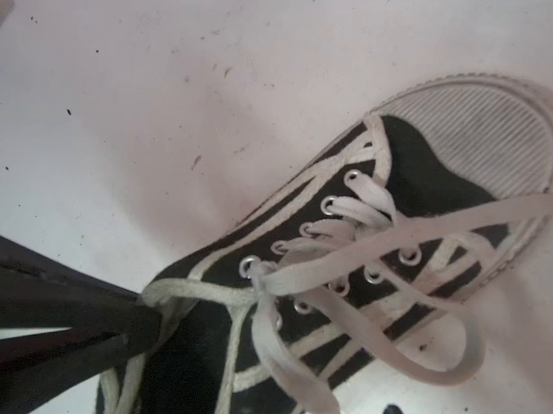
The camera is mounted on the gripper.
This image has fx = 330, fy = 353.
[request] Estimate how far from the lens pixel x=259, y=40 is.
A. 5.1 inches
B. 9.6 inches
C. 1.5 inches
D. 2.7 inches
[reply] B
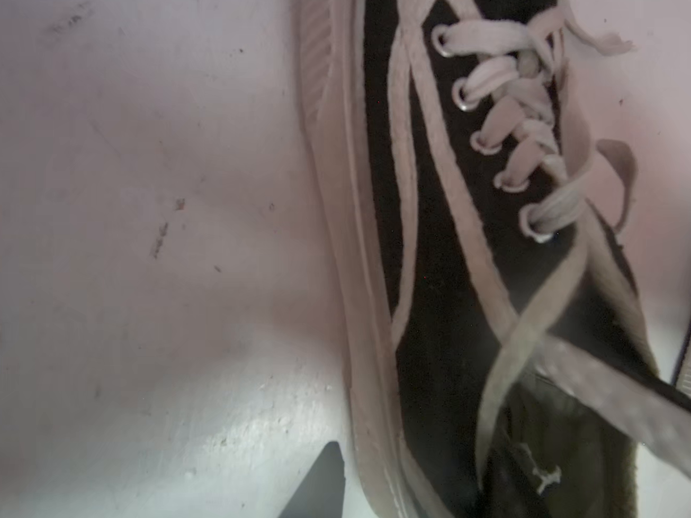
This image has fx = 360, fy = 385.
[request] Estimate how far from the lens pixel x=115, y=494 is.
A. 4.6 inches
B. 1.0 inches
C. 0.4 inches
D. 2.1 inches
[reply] A
